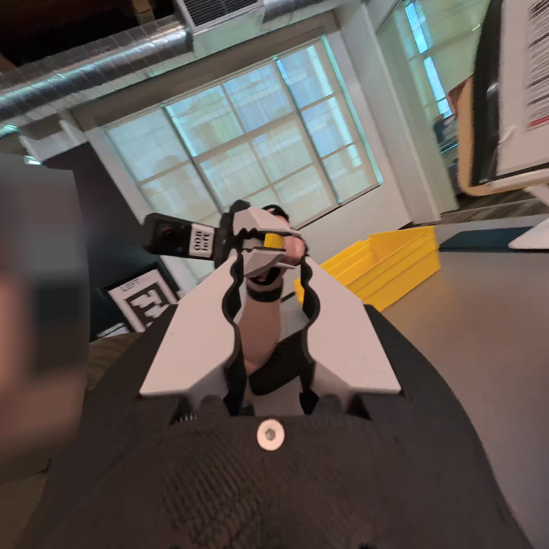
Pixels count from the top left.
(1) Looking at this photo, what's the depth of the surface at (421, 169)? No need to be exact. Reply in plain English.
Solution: It's about 3.0 m away.
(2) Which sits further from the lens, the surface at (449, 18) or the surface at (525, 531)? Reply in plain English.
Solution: The surface at (449, 18).
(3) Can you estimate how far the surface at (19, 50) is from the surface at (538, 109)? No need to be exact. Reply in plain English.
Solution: Looks like 3.6 m.
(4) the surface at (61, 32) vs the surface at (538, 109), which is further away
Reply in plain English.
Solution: The surface at (61, 32), it's more distant.
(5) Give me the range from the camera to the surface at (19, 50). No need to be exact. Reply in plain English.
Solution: Roughly 2.0 m from the viewpoint.
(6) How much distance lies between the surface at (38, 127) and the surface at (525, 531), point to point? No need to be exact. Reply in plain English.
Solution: Close to 3.5 m.
